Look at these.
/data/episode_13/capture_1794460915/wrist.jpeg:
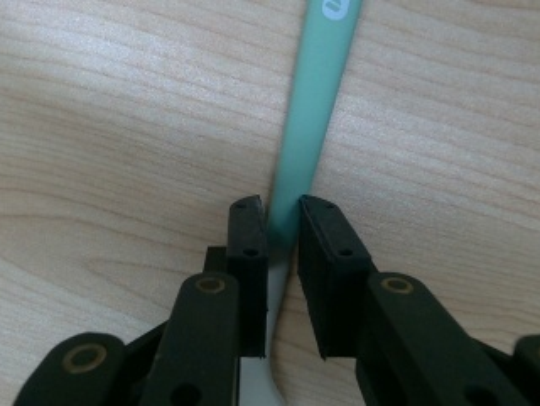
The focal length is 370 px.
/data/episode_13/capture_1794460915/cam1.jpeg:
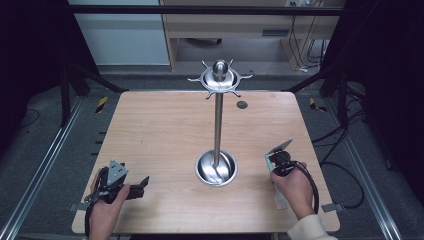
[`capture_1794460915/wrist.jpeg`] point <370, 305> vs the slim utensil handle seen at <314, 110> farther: The slim utensil handle seen at <314, 110>
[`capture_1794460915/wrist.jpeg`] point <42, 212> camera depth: 11.1 cm
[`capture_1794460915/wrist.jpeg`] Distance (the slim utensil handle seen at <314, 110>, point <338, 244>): 4.6 cm
